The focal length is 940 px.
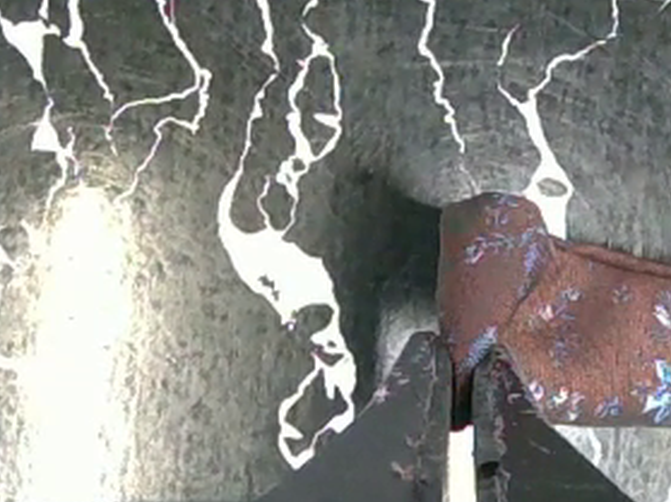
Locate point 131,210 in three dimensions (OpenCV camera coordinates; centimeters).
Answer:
(-4.3, -0.9, 20.8)

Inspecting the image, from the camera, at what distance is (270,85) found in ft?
0.679

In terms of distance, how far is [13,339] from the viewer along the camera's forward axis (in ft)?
0.686

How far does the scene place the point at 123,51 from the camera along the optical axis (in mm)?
206

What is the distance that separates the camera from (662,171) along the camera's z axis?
0.211 meters

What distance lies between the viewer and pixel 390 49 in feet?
0.680

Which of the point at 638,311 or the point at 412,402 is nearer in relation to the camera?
the point at 412,402

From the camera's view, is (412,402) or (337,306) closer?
(412,402)

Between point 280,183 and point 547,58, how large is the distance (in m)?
0.066

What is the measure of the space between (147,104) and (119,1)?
2.2 cm

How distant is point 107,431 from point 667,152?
140 millimetres

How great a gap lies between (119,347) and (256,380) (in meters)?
0.030

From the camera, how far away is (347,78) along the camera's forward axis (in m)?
0.207

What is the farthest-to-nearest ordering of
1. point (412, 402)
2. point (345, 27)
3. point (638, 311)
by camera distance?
1. point (345, 27)
2. point (638, 311)
3. point (412, 402)

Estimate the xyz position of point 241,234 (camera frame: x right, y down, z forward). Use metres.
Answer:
(-0.020, -0.004, 0.209)

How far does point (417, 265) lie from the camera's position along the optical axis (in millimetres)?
211

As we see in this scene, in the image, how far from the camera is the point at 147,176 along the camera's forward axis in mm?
208

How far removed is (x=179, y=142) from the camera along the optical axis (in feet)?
0.680

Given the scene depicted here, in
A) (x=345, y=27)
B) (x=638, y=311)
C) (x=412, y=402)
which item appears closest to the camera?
(x=412, y=402)

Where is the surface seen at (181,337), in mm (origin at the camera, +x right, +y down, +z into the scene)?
(-32, 19, 210)

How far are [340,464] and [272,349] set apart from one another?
0.387 feet

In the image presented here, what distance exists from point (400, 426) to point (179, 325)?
4.43 inches

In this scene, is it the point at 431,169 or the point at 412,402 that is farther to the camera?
the point at 431,169
